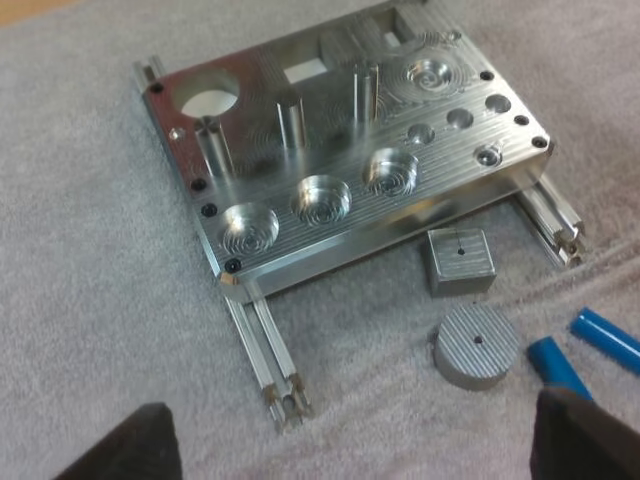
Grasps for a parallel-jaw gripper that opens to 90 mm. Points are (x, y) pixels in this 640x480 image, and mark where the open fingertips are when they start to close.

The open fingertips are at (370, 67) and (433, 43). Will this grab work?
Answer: No

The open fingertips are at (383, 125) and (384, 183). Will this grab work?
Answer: No

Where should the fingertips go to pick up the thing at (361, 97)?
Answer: [[337, 100], [391, 101]]

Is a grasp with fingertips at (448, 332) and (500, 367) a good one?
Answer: No

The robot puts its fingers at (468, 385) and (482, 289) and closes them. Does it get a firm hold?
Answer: No

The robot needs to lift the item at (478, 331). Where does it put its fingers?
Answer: [[423, 324], [523, 378]]

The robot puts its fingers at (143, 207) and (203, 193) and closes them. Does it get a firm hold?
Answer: No

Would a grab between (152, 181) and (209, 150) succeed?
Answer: No

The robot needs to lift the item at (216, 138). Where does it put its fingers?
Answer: [[188, 162], [244, 146]]

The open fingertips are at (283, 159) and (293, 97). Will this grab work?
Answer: Yes

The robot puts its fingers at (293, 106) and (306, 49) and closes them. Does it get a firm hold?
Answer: No

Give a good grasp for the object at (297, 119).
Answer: [[264, 131], [320, 124]]

